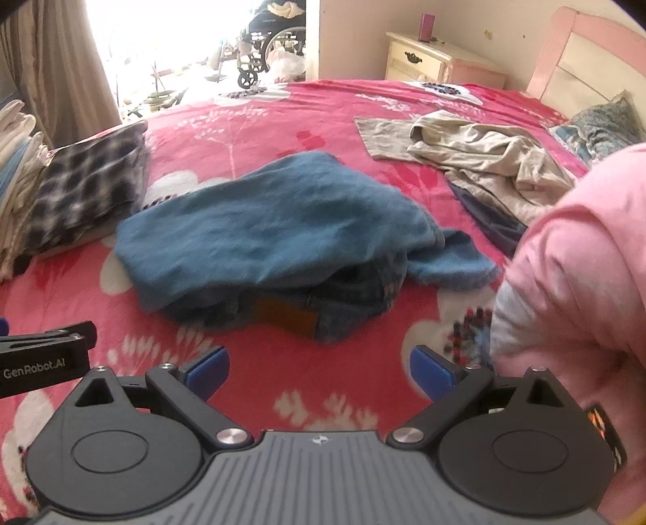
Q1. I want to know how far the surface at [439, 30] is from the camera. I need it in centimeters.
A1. approximately 115.0 cm

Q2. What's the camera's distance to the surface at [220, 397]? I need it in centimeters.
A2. approximately 25.8 cm

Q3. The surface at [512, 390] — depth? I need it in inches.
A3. approximately 2.9 in

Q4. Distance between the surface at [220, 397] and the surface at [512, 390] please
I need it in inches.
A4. approximately 9.9 in

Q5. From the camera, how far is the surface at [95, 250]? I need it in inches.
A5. approximately 14.5 in

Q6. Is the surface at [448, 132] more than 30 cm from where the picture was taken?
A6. yes

